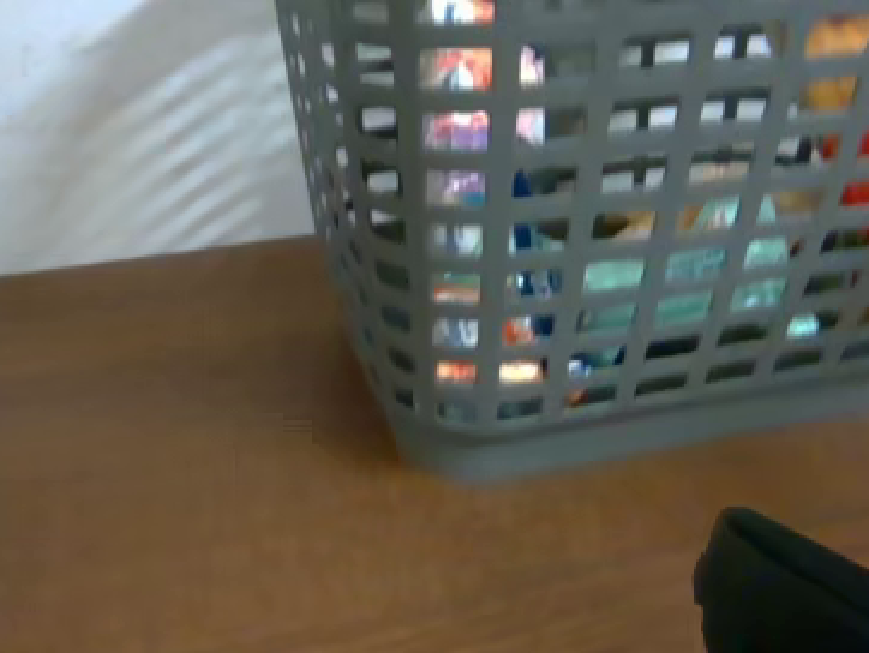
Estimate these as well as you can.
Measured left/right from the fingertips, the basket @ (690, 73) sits 13 cm right.
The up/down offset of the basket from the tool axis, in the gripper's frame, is 2 cm up.
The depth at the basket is 27 cm.
